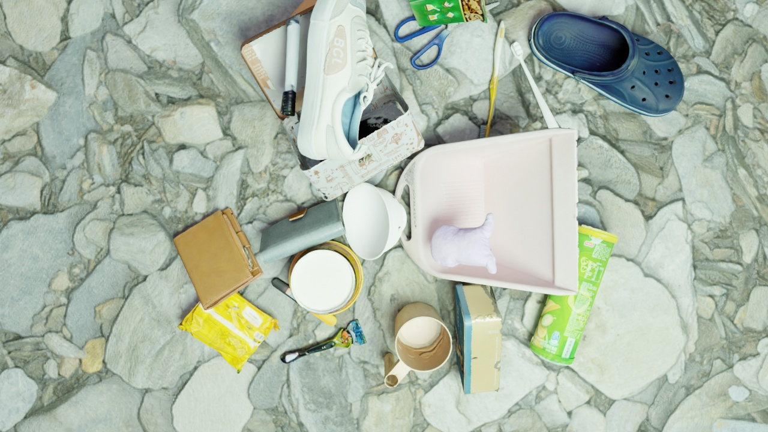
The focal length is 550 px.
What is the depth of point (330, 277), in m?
0.774
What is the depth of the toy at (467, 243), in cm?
78.4
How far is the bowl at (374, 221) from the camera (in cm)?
84.9
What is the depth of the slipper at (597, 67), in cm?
82.6
